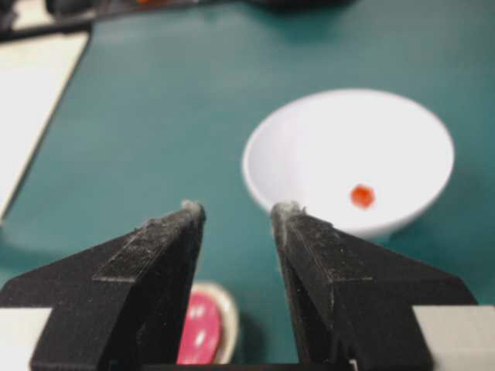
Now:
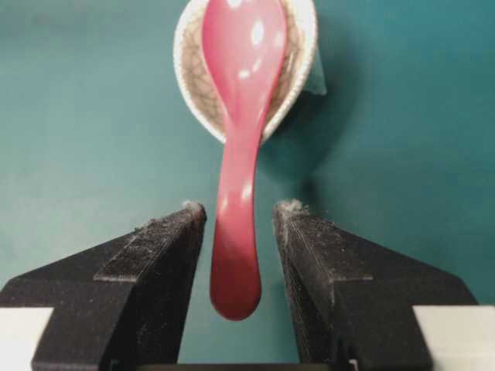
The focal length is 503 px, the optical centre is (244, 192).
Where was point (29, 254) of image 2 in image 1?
out of view
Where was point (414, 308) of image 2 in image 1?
on the gripper
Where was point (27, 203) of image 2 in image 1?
out of view
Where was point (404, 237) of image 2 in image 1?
out of view
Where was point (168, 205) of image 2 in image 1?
out of view
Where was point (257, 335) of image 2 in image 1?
out of view
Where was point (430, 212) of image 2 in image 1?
out of view
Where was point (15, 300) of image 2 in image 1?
on the gripper
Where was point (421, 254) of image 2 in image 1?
out of view
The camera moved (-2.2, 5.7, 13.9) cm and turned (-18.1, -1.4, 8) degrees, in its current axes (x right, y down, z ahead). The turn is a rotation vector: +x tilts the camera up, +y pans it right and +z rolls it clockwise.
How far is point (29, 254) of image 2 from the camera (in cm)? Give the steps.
Same point in image 1: out of view, so can't triangulate
Depth: about 23.4 cm
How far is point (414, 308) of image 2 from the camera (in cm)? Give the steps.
Same point in image 1: it moves with the camera, so can't triangulate
Depth: about 8.4 cm
